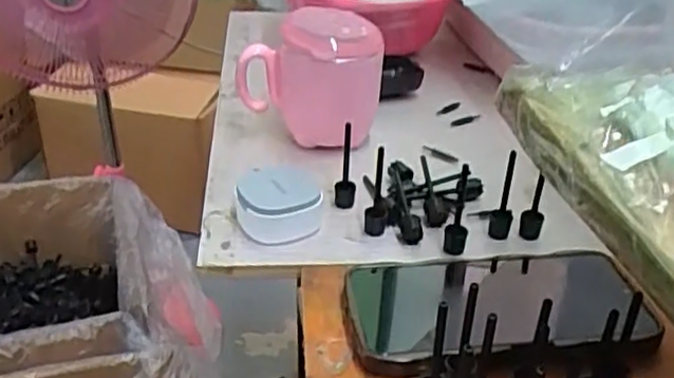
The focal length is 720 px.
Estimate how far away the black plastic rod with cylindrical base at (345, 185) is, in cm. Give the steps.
Edges: (345, 123), (345, 209)
True size ≈ 6.0 cm
Size in the image = 209 - 123 = 86 px
Depth = focal length × true size / size in the image = 720 × 6.0 / 86 = 50.2 cm
